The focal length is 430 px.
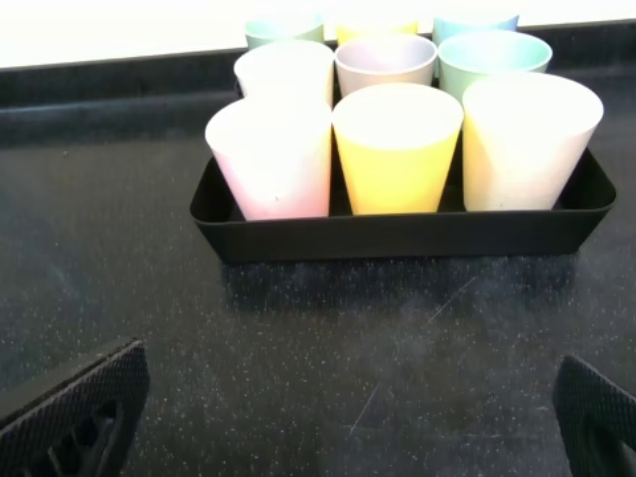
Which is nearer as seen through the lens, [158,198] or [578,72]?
[158,198]

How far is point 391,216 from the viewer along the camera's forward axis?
9.93 inches

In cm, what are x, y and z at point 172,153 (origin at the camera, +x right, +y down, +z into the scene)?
(-13.8, -8.1, 41.2)

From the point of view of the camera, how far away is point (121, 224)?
34.4 cm

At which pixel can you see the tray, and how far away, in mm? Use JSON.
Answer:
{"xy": [404, 236], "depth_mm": 266}

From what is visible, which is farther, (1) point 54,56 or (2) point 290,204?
(1) point 54,56

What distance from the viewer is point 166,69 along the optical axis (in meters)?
0.477

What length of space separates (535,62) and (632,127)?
0.451 feet

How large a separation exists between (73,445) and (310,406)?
6.22 inches

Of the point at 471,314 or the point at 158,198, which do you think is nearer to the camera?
the point at 471,314

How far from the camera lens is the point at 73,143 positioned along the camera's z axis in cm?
44.7

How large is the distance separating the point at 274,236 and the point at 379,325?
0.085 metres

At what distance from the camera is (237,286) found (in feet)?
0.936

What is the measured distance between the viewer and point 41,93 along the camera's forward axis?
0.501 m

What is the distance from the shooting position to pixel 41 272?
315 millimetres

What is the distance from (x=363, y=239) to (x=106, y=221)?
215mm

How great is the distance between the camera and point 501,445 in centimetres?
19.8

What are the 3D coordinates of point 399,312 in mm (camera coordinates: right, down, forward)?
(49, 44, 258)
